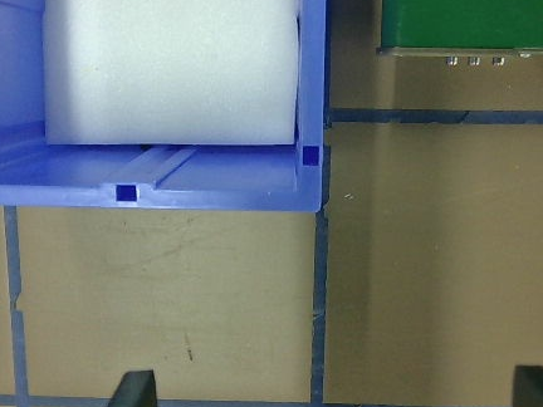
The estimated depth of the surface at <399, 79> from the camera is 417 millimeters.
Relative to the camera, the surface at <47, 388> is deeper than the surface at <371, 45> by 81 millimeters.
Along the optical axis, the surface at <419, 258> is offset behind the surface at <25, 126> by 71 millimeters.
The real-world distance between the surface at <65, 63> and the surface at <165, 63> is approximately 67 millimeters.
Seen from the camera, the surface at <65, 63> lies at a depth of 392 millimeters.
The estimated depth of the surface at <165, 63> from the camera is 389 millimeters.
